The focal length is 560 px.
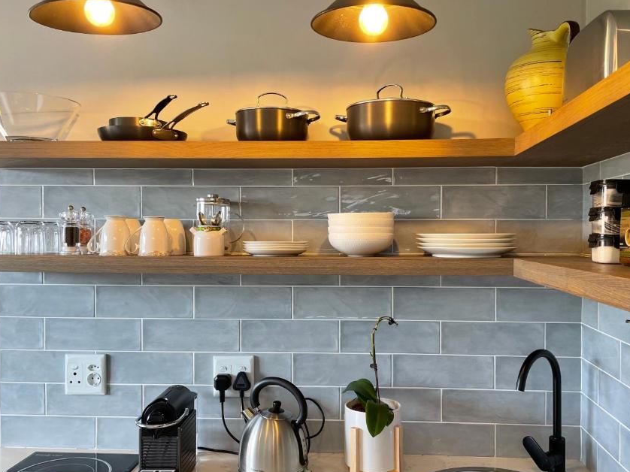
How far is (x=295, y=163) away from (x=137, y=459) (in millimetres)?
1032

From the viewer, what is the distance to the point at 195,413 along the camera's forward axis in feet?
5.65

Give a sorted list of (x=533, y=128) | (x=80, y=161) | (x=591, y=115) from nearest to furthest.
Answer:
(x=591, y=115), (x=533, y=128), (x=80, y=161)

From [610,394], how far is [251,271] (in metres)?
1.03

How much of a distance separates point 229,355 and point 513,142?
42.0 inches

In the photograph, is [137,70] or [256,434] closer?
[256,434]

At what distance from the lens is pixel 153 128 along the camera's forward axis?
160 centimetres

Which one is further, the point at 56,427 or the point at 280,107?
the point at 56,427

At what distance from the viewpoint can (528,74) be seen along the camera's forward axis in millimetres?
1479

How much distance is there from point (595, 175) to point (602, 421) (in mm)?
700

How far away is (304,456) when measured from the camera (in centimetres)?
154

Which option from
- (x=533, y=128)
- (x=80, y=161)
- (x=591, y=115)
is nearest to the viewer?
(x=591, y=115)

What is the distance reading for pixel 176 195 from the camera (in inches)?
71.0

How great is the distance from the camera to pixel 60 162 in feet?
5.55

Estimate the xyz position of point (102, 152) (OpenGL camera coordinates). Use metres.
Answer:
(-0.58, 0.23, -1.55)

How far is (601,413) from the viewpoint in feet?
5.01

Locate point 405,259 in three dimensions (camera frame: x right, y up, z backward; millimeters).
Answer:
(237, -62, -1444)

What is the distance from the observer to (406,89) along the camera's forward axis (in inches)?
68.6

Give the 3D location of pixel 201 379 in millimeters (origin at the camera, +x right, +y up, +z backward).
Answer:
(-363, -461, -1794)

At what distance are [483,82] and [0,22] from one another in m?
1.54

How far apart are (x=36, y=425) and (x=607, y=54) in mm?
1916

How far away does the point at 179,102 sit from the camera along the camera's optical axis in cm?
181
